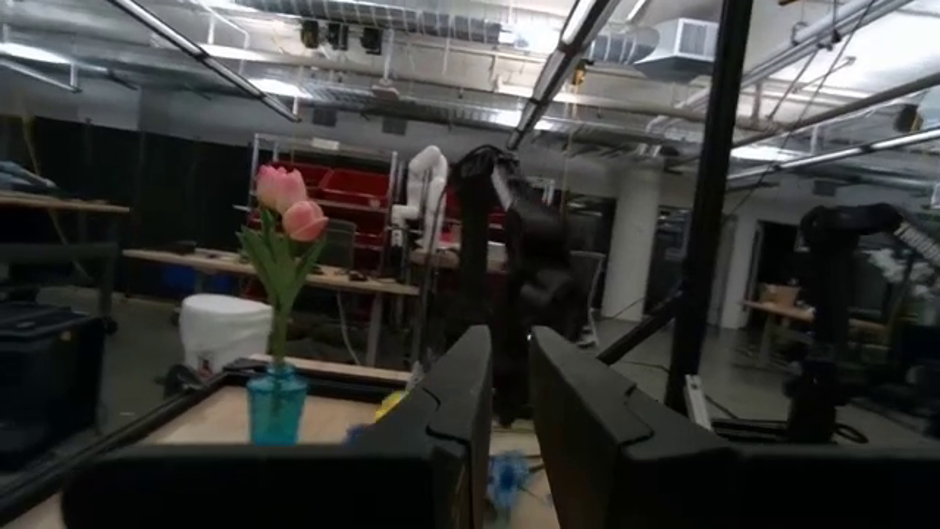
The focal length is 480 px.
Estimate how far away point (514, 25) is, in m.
3.195
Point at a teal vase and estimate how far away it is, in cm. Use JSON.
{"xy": [275, 388], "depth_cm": 55.1}
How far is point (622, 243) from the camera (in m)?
4.824
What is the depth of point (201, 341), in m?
2.252
